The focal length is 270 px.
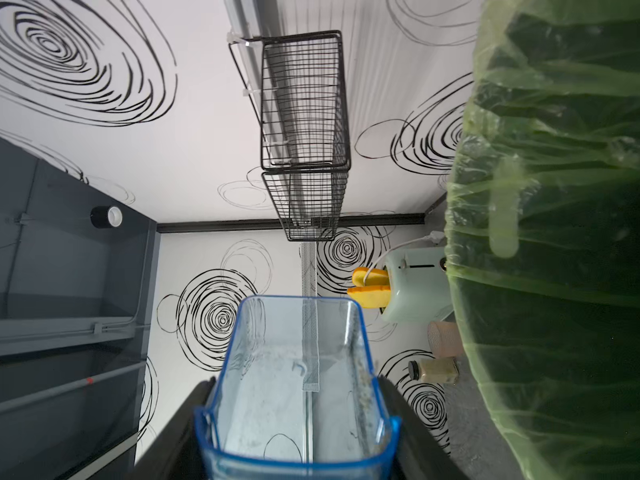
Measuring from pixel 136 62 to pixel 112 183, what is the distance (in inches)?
17.08

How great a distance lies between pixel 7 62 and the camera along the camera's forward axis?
0.321m

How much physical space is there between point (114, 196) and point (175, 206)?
6.46 inches

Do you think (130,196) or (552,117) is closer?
(552,117)

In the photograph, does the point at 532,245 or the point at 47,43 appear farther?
the point at 47,43

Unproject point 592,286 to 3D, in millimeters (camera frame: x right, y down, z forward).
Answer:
(158, 25, 173)

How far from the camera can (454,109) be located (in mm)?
478

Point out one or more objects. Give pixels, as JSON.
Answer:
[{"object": "tray", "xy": [295, 386]}]

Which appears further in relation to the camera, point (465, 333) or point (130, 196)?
point (130, 196)

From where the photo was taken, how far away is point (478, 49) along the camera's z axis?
14.8 centimetres

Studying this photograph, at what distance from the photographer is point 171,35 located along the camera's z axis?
0.309 meters

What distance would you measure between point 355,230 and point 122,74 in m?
0.748

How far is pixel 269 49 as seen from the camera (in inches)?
11.77

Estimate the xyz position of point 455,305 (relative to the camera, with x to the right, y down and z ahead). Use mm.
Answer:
(86, 39, 182)

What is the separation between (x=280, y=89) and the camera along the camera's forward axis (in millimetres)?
370

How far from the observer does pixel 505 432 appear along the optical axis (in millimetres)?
133

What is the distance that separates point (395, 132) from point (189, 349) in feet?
2.833

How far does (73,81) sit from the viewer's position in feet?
1.171
